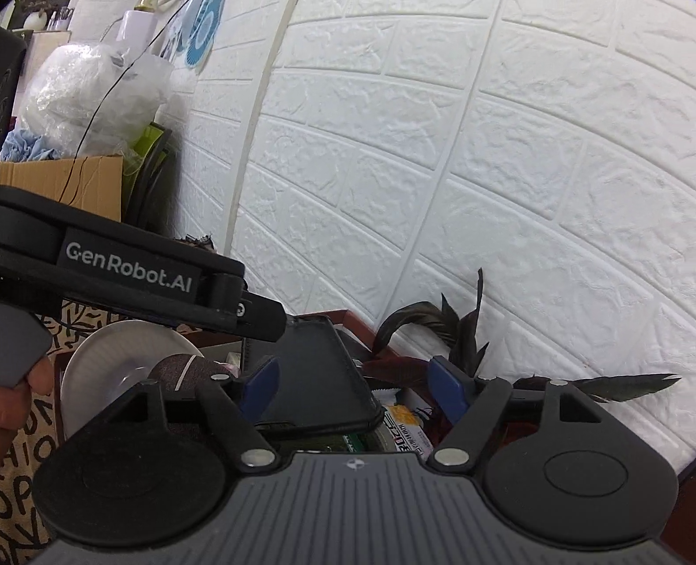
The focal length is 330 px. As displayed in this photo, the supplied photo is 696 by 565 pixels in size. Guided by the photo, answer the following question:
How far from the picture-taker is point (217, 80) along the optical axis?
0.554m

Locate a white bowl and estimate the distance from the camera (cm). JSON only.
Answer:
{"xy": [108, 350], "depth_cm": 17.7}

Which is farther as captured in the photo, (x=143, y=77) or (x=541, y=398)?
(x=143, y=77)

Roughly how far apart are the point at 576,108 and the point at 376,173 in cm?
19.6

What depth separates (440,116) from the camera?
0.830 ft

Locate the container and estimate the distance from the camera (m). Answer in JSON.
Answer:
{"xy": [342, 317], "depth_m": 0.348}

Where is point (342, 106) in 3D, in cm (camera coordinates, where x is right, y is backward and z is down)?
(-0.6, -32.9, -19.5)

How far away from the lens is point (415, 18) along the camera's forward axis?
0.812 ft

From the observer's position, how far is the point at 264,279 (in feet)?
1.554

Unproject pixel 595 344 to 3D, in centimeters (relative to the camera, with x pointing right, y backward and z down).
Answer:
(17.8, -18.7, 4.5)

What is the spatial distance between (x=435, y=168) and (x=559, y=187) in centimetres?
10.8

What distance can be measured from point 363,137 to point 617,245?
25.4 centimetres

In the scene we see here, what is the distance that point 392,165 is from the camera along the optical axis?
0.295 metres

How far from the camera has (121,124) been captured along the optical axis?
1.916ft

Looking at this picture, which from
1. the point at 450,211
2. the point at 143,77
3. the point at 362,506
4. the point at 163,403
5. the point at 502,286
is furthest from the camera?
the point at 143,77

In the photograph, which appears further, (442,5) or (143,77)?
(143,77)

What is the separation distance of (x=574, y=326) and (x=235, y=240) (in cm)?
49.4

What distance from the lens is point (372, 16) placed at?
28.1 centimetres

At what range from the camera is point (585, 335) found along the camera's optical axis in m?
0.192
